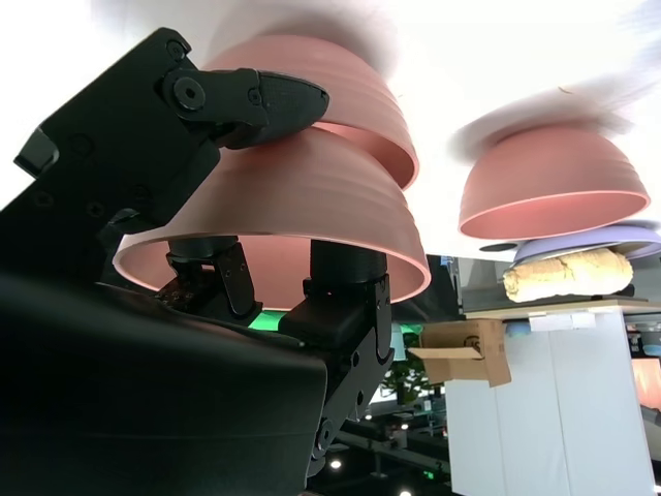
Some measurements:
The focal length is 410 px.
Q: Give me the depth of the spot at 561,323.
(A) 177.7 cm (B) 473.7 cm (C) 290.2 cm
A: A
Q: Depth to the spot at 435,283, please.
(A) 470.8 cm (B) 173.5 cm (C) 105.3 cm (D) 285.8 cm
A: C
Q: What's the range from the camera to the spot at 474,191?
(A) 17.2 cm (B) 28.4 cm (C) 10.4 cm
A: B
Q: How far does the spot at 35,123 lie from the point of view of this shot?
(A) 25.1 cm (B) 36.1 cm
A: A
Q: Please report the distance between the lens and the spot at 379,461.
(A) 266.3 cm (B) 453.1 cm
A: B
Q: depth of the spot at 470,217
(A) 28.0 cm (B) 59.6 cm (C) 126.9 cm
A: A
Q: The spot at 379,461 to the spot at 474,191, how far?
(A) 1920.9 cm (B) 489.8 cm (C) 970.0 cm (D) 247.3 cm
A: B
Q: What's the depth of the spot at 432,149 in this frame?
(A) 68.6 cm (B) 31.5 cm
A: B
